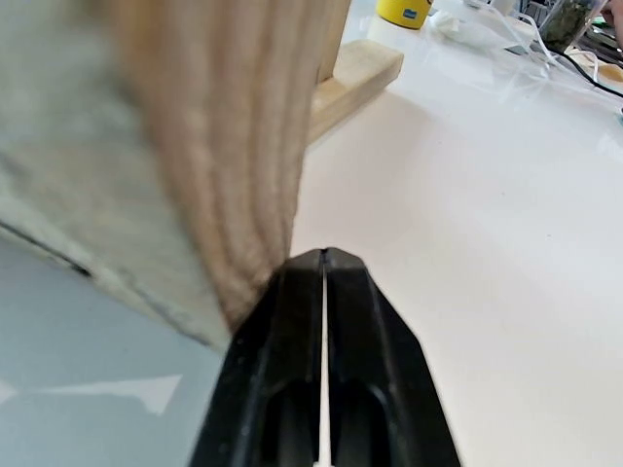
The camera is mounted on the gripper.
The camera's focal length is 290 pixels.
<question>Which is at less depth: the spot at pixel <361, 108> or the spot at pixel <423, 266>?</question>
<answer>The spot at pixel <423, 266></answer>
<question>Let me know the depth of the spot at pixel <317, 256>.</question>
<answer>83 mm</answer>
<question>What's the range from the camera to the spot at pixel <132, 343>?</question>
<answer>85 mm</answer>
